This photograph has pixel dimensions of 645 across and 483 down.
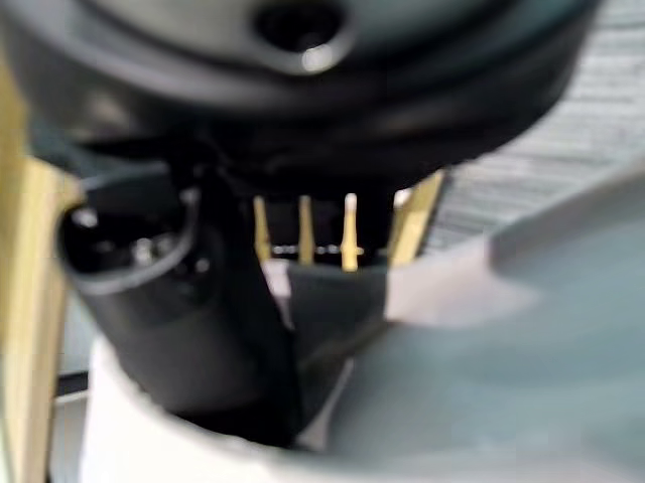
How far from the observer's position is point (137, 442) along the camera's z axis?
0.072 meters

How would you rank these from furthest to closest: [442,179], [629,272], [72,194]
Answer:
[442,179] > [72,194] > [629,272]

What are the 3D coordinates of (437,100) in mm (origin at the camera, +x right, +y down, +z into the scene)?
(18, -24, 48)

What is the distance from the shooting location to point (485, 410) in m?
0.102

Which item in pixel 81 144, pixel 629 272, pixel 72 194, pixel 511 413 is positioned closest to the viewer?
pixel 81 144

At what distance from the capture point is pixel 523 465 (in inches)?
3.37

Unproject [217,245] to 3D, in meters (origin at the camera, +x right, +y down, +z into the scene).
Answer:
(-0.021, -0.001, 0.061)

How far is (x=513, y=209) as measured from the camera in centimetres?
54.7

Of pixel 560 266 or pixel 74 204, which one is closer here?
pixel 74 204

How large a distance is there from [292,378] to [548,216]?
0.142 m

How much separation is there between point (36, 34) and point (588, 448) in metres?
0.155

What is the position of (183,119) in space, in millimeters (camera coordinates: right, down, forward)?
(-22, -21, 49)

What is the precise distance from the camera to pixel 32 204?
196 mm

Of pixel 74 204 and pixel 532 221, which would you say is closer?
pixel 74 204

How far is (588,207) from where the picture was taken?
14.7 cm

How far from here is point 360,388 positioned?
10.7cm

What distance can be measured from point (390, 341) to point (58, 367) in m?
0.249

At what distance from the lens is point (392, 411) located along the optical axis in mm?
102

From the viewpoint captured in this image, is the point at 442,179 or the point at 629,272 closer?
the point at 629,272

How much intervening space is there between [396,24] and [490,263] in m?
0.124

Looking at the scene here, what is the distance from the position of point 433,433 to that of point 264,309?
68 mm

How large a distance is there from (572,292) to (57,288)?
0.295 metres

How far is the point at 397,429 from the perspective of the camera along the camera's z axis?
0.318 ft
